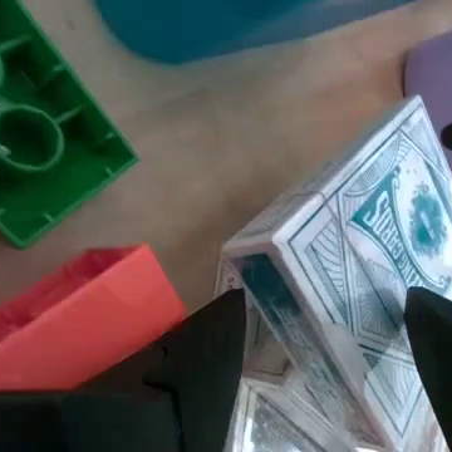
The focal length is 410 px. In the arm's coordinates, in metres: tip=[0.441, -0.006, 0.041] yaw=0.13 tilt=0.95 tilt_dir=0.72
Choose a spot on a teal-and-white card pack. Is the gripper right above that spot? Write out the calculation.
Teal-and-white card pack: pixel (367, 234)
Spot straight below the gripper: (323, 300)
Gap right in the image: about -0.001 m
Gap up in the image: about 0.017 m
Image right, in the arm's axes = (cos(yaw), sin(yaw)) = (cos(0.13), sin(0.13)) = (0.992, 0.130)
Image up, in the arm's axes = (-sin(yaw), cos(yaw)) = (-0.130, 0.992)
Move = gap right * image right + gap up * image up = -0.001 * (0.992, 0.130) + 0.017 * (-0.130, 0.992) = (-0.003, 0.017) m
Target = tip + move = (0.441, -0.006) + (-0.003, 0.017) = (0.438, 0.011) m
Length of the move = sqrt((-0.003)^2 + 0.017^2) = 0.017 m
Lined up (within 0.02 m)? 0.017 < 0.02, so yes
